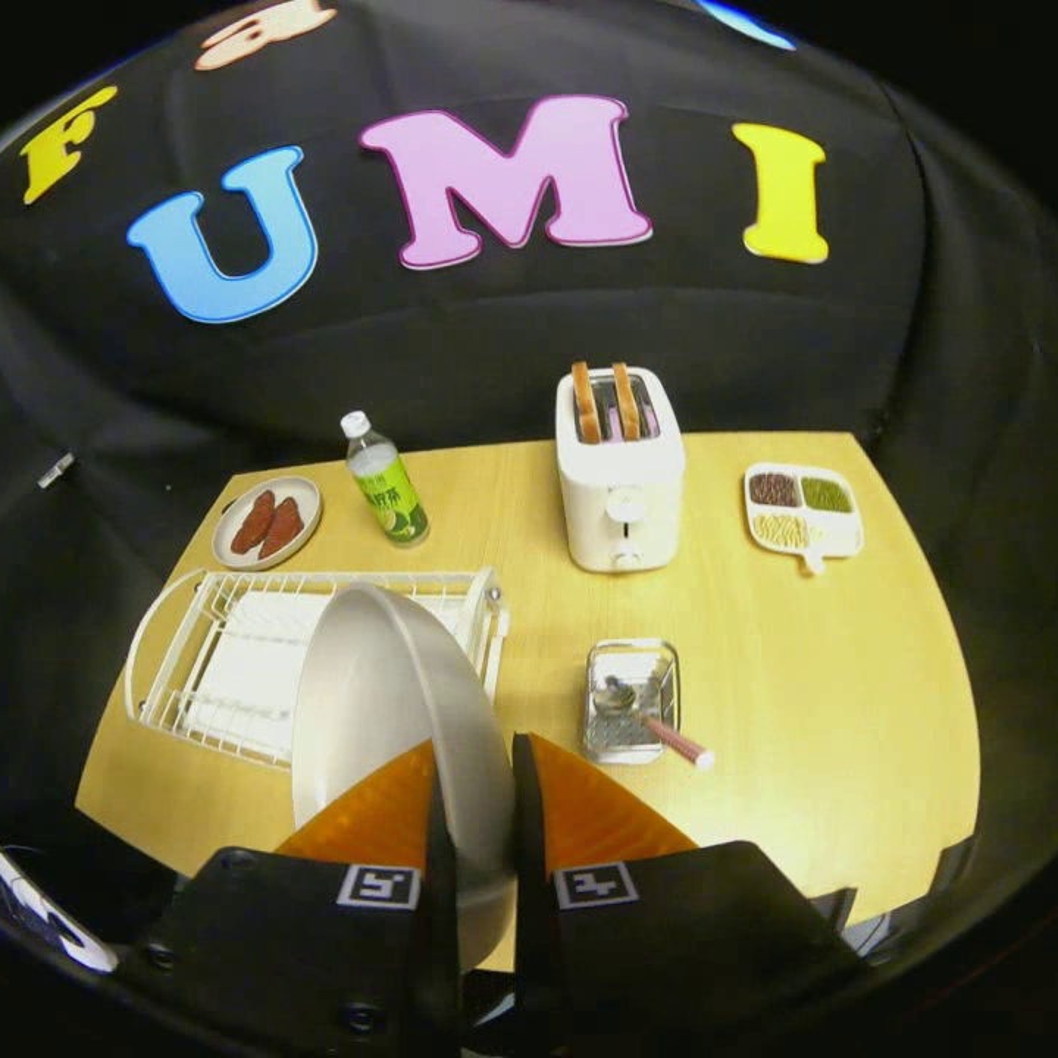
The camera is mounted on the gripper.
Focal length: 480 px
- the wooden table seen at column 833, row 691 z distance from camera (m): 0.35
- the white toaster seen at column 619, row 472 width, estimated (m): 0.11
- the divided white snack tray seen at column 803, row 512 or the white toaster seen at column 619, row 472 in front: white toaster
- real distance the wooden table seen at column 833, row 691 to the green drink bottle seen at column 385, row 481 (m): 0.53
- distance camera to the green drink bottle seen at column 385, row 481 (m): 0.52
